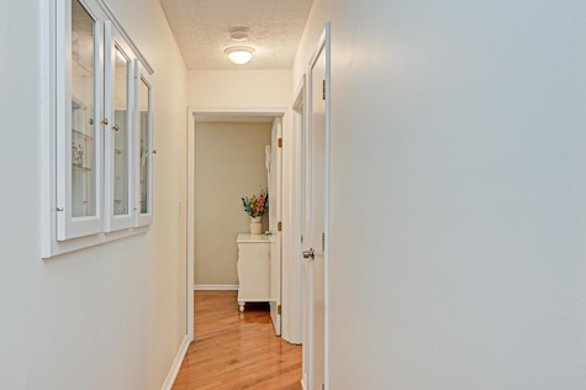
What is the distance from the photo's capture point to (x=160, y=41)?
2830mm

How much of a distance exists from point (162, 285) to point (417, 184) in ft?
6.79

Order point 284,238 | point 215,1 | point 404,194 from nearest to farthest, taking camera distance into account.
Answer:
point 404,194
point 215,1
point 284,238

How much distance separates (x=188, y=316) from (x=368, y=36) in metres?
3.04

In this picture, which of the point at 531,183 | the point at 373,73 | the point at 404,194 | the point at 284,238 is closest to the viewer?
the point at 531,183

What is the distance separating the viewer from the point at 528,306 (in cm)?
71

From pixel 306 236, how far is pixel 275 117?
1.80m

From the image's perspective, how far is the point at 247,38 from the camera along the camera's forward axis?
3433 mm

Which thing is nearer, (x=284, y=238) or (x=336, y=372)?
(x=336, y=372)

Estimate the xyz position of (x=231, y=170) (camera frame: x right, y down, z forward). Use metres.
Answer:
(-0.86, -0.33, 6.52)

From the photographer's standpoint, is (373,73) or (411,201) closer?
(411,201)

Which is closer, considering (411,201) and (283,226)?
(411,201)

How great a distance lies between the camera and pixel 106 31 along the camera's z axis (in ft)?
5.30

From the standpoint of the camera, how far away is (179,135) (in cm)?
361

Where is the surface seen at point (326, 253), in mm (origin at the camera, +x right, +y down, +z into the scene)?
(161, 290, 2349)

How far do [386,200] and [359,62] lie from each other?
0.60 metres

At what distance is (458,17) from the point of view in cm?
96

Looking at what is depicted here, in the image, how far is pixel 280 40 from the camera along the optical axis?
137 inches

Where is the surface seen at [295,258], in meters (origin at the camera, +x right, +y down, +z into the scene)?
(0.02, 0.54, 3.98)

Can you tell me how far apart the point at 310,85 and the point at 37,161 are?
2172mm

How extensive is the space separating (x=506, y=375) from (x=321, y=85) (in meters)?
2.06

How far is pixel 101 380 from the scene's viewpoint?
1573mm

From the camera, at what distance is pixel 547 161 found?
2.20 feet
